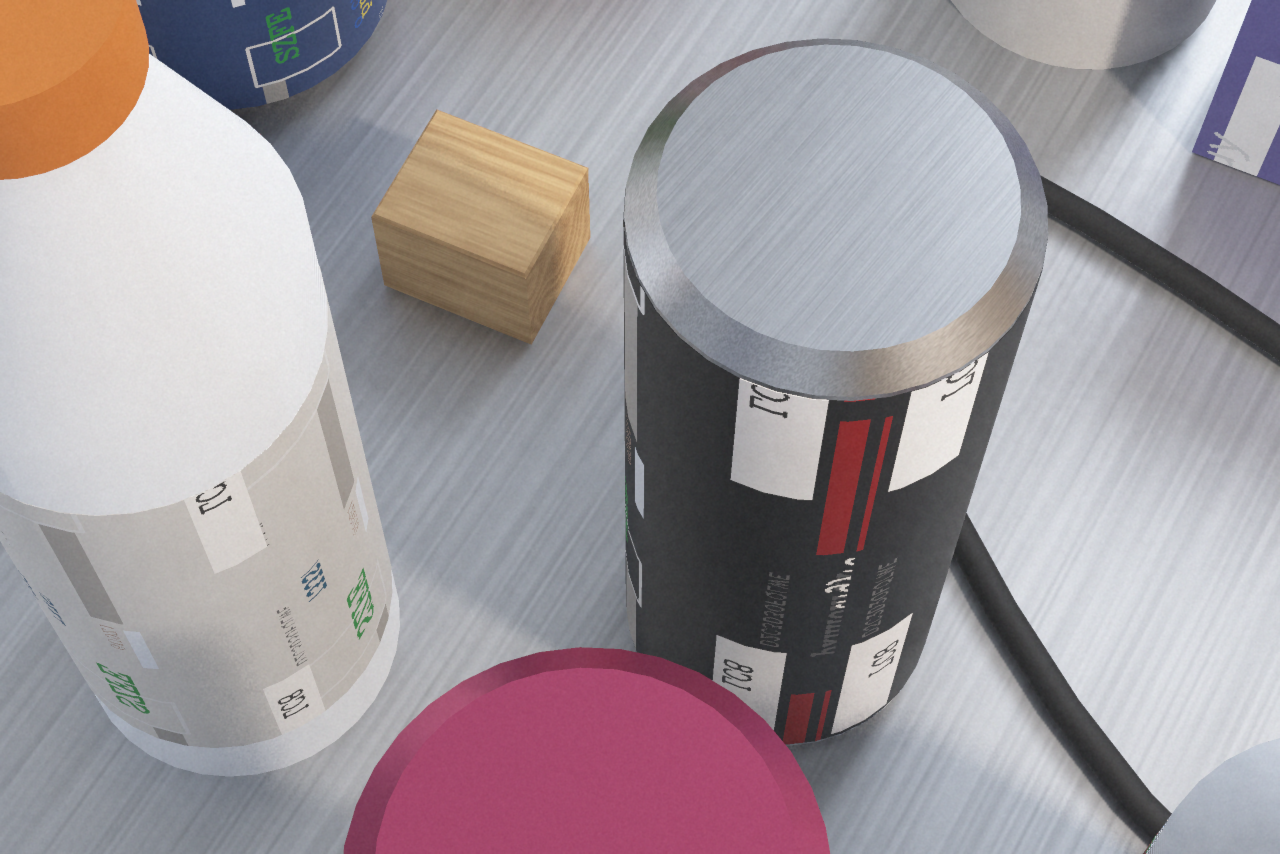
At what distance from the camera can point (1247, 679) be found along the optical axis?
388 millimetres

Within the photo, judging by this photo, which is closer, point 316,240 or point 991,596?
point 991,596

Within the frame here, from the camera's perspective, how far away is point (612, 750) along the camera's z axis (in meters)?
0.242

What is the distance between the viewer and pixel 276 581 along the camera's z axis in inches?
12.62

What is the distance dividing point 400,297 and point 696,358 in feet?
0.529

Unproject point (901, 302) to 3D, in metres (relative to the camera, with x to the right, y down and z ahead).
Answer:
(0.031, -0.015, 0.268)

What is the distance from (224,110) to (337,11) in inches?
5.98

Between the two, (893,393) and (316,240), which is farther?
(316,240)

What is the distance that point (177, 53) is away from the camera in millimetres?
420

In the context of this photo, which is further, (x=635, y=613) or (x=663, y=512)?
(x=635, y=613)

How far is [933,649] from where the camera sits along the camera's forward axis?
39.1 cm

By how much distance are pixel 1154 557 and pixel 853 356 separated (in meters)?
0.153

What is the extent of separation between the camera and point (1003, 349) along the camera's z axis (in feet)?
0.905

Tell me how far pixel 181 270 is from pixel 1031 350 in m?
0.202

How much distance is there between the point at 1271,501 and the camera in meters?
0.404

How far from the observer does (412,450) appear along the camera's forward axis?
40.8 centimetres

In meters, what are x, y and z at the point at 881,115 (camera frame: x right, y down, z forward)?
(0.030, -0.039, 0.280)
